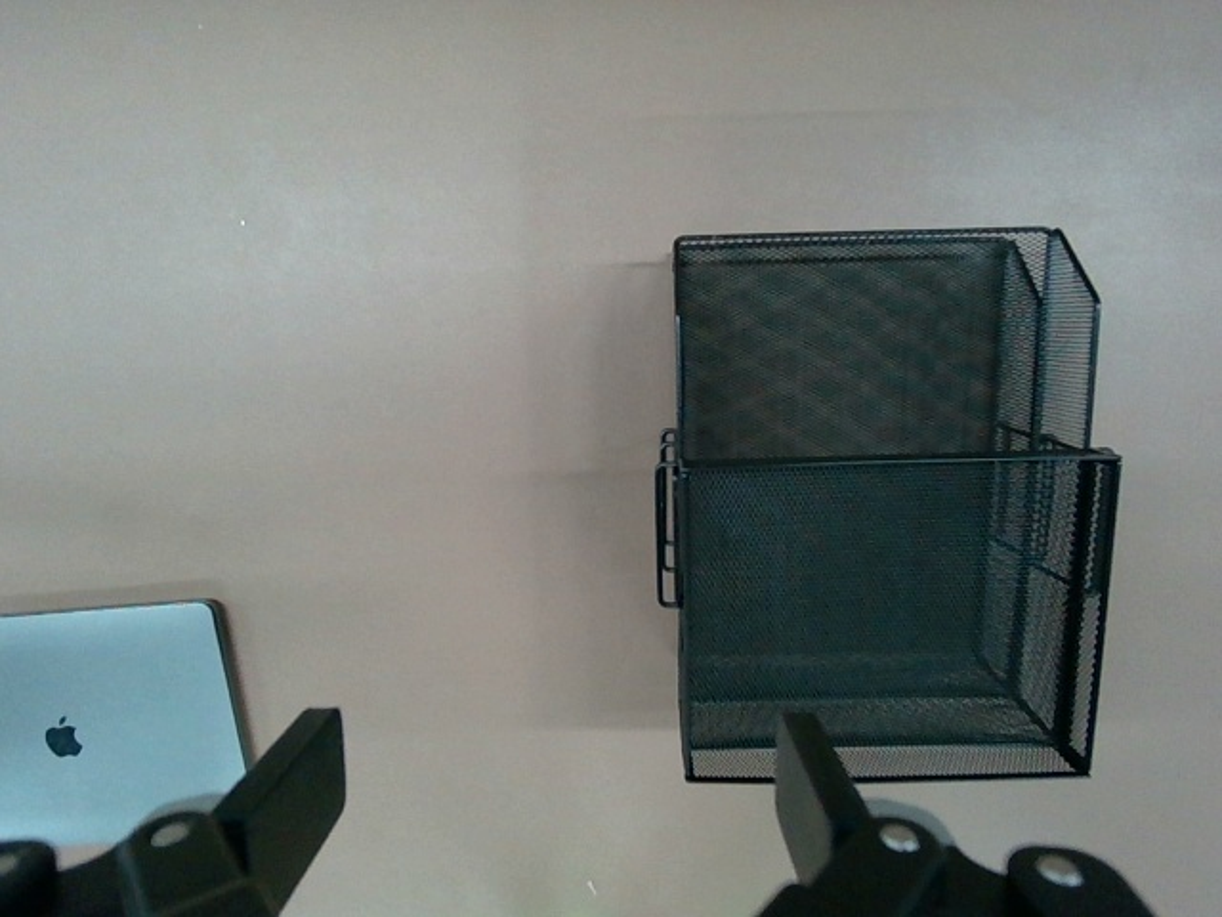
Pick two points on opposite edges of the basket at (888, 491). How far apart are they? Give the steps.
Real size ≈ 36.9 cm
Opposite edges: (886, 234), (886, 778)
Apparent size = 778 - 234 = 544 px
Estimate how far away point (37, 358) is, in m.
0.573
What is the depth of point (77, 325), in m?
0.568
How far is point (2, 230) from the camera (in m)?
0.556
